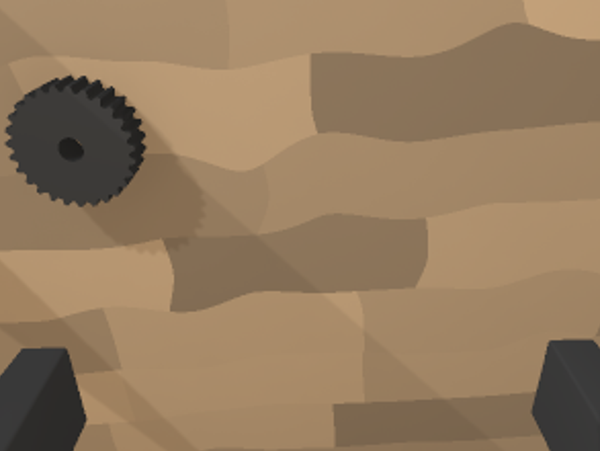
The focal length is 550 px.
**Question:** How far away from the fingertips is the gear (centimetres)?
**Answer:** 13cm, roughly.

